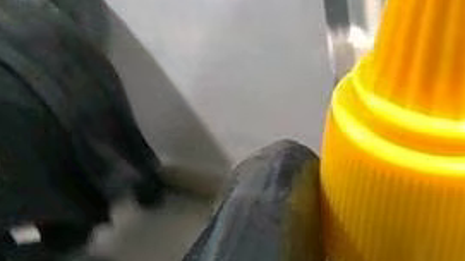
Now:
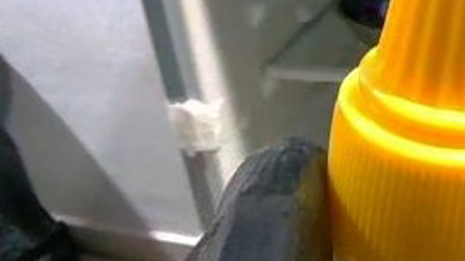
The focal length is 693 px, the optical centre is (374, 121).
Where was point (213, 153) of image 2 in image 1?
hidden
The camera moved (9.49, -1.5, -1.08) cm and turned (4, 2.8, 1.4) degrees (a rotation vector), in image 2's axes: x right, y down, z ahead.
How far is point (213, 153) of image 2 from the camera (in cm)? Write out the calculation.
Match in image 1: hidden, so can't triangulate
Depth ≈ 52.6 cm
